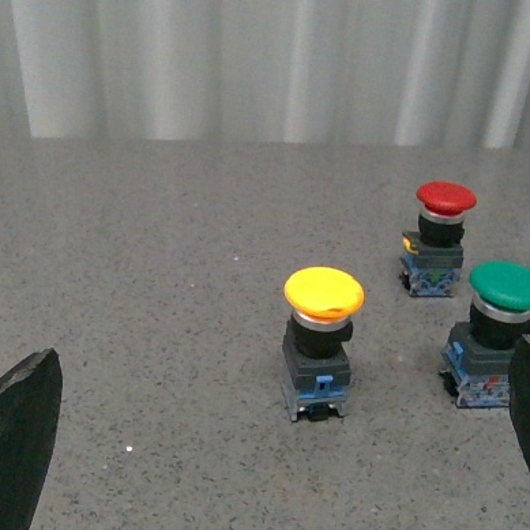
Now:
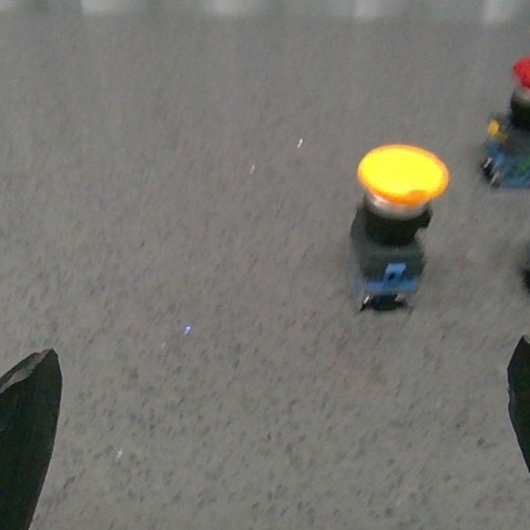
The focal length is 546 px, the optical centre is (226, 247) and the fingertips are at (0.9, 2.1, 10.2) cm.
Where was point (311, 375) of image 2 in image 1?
[250, 489]
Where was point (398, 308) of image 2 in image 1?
[330, 417]
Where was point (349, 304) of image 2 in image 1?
[284, 415]
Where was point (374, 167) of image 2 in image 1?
[298, 287]
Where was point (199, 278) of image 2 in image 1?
[141, 396]
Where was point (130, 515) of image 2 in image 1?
out of view
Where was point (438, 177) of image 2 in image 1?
[354, 294]
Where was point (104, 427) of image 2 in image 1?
out of view
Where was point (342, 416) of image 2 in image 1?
out of view
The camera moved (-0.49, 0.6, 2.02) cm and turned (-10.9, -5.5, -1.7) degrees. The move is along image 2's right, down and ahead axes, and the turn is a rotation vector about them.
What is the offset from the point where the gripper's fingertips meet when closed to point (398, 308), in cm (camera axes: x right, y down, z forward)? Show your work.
Match in image 1: (330, 417)
Lens distortion: small
Corrected for the turn = (330, 417) rotated by (10.9, 5.5, 1.7) degrees = (377, 314)
Shift in x = 377 - 398 = -21 px
Pixels from centre = 377 - 226 = 151 px
Depth = (focal length * move right - pixels from centre * move ahead) / shift = (546 * (-0.49) - 151 * 2.02) / (-21) = (-267.54 - 305.02) / (-21) = -572.56 / (-21) = 27.3 cm
Right of the camera = (x - centre x) * depth / focal length = (398 - 226) * 27.3 / 546 = 8.6 cm
Down from the camera = (y - centre y) * depth / focal length = (308 - 247) * 27.3 / 546 = 3.0 cm
Offset = (right, down, depth) - fingertips = (8.6, 3.0, 27.3) - (0.9, 2.1, 10.2) = (7.7, 0.9, 17.1) cm
Is that point where the fingertips would close? no
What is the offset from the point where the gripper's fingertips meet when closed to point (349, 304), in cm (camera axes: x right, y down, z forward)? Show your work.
Match in image 1: (284, 415)
Lens distortion: small
Corrected for the turn = (284, 415) rotated by (10.9, 5.5, 1.7) degrees = (331, 310)
Shift in x = 331 - 349 = -18 px
Pixels from centre = 331 - 226 = 105 px
Depth = (focal length * move right - pixels from centre * move ahead) / shift = (546 * (-0.49) - 105 * 2.02) / (-18) = (-267.54 - 212.1) / (-18) = -479.64 / (-18) = 26.6 cm
Right of the camera = (x - centre x) * depth / focal length = (349 - 226) * 26.6 / 546 = 6.0 cm
Down from the camera = (y - centre y) * depth / focal length = (304 - 247) * 26.6 / 546 = 2.8 cm
Offset = (right, down, depth) - fingertips = (6.0, 2.8, 26.6) - (0.9, 2.1, 10.2) = (5.1, 0.7, 16.4) cm
Is that point where the fingertips would close? no
